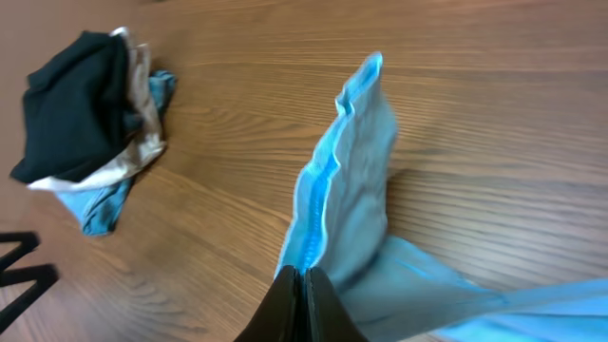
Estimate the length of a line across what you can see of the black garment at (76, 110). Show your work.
Actual span ≈ 24.6 cm
Endpoints: (65, 179), (90, 32)
Span in the image = √((90 - 65)² + (179 - 32)²) = 149 px
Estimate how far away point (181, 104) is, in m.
0.560
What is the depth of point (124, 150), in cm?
49.6
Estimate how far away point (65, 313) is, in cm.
51.3
